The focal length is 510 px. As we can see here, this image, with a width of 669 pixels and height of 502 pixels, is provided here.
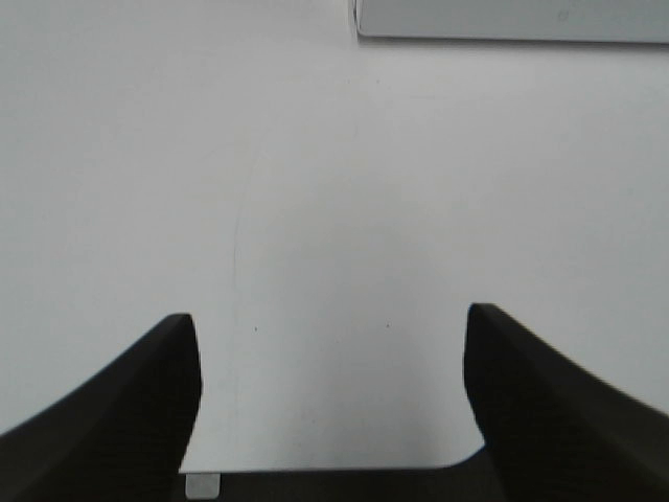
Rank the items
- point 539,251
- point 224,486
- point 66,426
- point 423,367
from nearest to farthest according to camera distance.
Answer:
1. point 66,426
2. point 224,486
3. point 423,367
4. point 539,251

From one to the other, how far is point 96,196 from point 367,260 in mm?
201

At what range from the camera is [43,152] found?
391 mm

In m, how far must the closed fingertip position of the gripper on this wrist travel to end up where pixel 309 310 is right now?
0.222

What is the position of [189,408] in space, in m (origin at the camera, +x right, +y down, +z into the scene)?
(-0.031, 0.039, 0.112)

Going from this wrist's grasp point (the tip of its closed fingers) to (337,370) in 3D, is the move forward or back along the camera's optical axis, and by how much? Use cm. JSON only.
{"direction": "forward", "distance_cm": 20.3}

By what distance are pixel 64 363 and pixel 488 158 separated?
327 millimetres

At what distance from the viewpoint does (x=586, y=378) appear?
0.282ft

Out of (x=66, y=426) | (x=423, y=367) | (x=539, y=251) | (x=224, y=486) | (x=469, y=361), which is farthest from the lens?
(x=539, y=251)

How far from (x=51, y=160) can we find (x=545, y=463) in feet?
1.312

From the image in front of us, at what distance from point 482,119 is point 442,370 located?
206 millimetres

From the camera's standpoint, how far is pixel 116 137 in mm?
399

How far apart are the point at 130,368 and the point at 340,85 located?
37.0cm

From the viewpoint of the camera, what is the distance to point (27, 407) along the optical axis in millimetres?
307

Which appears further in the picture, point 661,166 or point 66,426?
point 661,166

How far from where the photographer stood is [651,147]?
40.9cm

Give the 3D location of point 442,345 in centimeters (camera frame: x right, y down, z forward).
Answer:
(7.1, 7.6, 33.3)

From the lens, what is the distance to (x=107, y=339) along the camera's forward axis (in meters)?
0.328

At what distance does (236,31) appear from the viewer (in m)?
0.452

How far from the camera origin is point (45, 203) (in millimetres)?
371

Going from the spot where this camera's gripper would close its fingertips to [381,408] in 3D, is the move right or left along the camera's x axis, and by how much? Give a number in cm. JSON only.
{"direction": "right", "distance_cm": 2.9}

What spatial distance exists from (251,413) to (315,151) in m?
0.196

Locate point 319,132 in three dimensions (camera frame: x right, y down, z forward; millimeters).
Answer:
(-11, -76, 408)

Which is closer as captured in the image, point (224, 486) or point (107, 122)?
point (224, 486)

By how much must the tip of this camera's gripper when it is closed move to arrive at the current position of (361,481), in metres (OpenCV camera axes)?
(0.016, 0.111, 0.173)

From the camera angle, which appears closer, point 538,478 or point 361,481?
point 538,478

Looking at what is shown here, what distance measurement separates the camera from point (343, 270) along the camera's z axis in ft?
1.166
